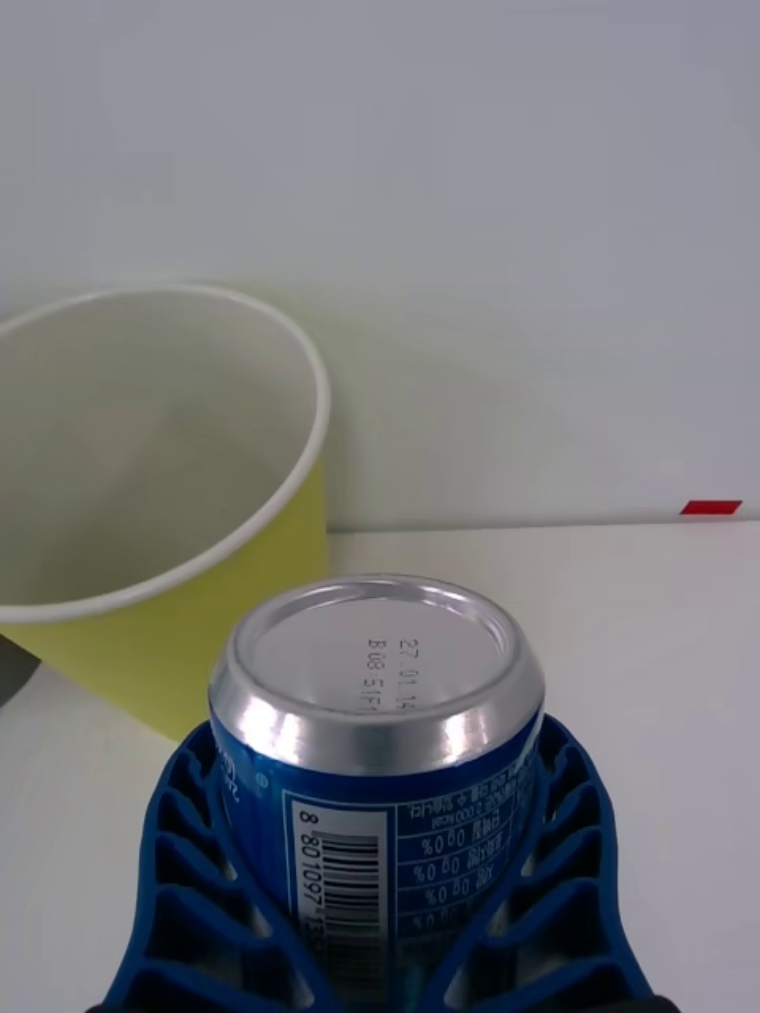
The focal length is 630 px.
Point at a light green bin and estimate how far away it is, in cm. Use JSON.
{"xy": [143, 523], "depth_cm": 44.2}
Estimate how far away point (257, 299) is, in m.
0.349
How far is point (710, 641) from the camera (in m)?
0.438
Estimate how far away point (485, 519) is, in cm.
50.8
